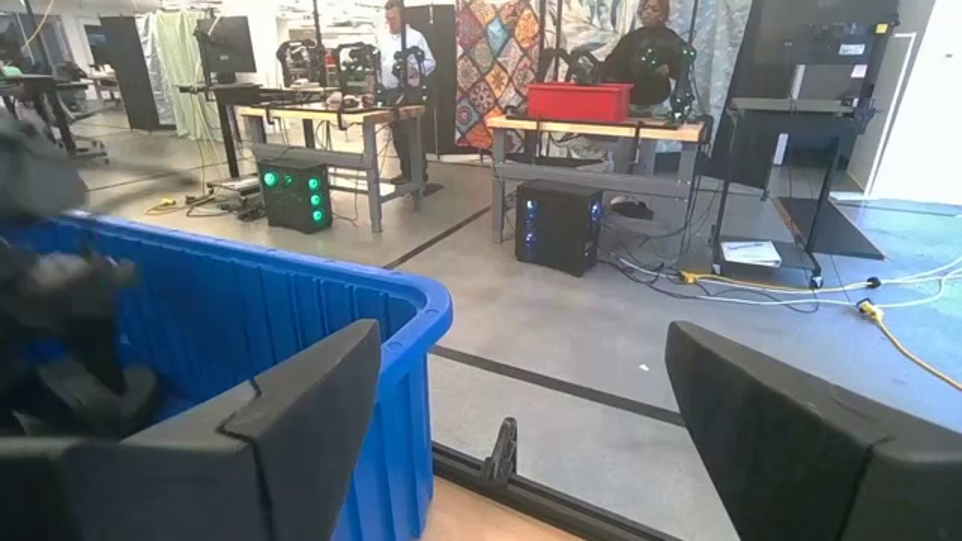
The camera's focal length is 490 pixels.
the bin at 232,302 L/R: Left.
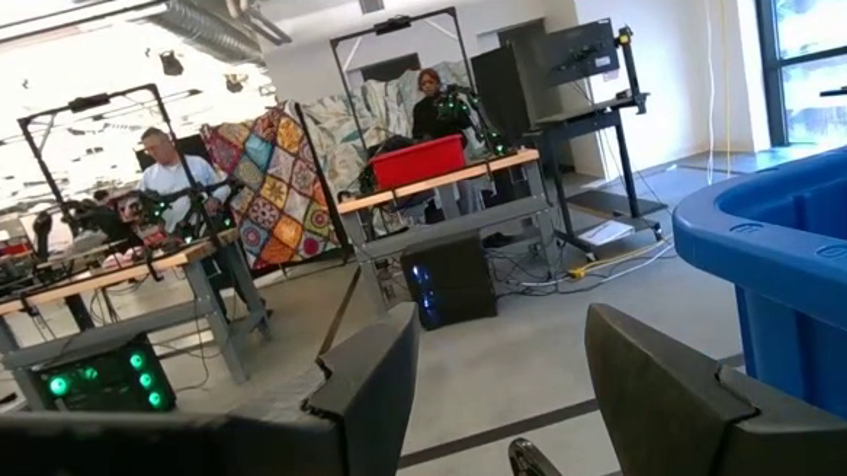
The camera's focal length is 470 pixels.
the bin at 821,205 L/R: Right.
